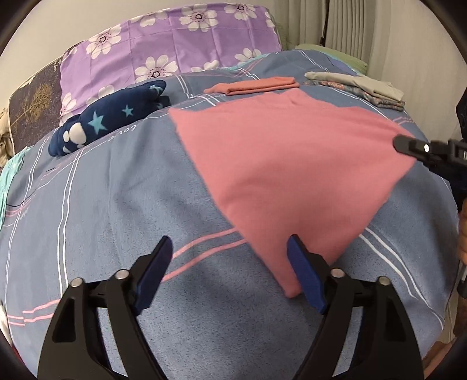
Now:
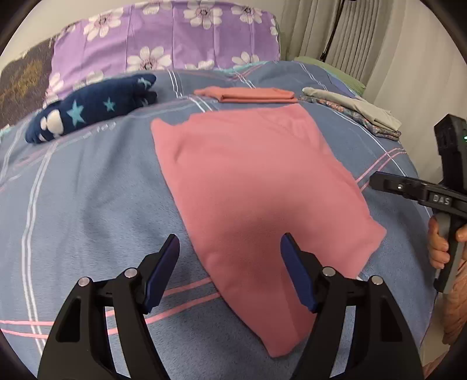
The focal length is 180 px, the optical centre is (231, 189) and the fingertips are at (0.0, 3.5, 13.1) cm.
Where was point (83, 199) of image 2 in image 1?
[115, 186]
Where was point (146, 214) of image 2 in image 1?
[171, 188]
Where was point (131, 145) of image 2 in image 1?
[154, 139]
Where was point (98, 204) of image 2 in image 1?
[129, 188]
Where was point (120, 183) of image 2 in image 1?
[147, 169]
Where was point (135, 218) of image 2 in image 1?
[162, 192]
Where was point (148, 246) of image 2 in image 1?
[174, 211]
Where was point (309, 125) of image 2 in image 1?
[311, 105]
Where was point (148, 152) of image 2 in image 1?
[169, 143]
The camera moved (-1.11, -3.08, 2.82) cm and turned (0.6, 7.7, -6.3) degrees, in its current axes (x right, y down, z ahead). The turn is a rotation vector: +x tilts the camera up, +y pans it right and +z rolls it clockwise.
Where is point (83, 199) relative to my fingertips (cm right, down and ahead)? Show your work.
Same point in image 1: (115, 186)
Lens distortion: too large to triangulate
Estimated depth: about 14.3 cm
Right of the camera: about -15.7 cm
Down from the camera: about 1.0 cm
From the fingertips = (right, down, depth) - fingertips = (-15.7, 1.0, 14.3) - (0.0, 3.5, 13.1) = (-15.7, -2.5, 1.2) cm
Between the fingers? no
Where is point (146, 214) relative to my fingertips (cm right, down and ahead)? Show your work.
Same point in image 1: (171, 188)
Lens distortion: too large to triangulate
Estimated depth: about 15.1 cm
Right of the camera: about -7.8 cm
Down from the camera: about 2.3 cm
From the fingertips = (right, down, depth) - fingertips = (-7.8, 2.3, 15.1) - (0.0, 3.5, 13.1) = (-7.8, -1.2, 2.0) cm
Between the fingers? no
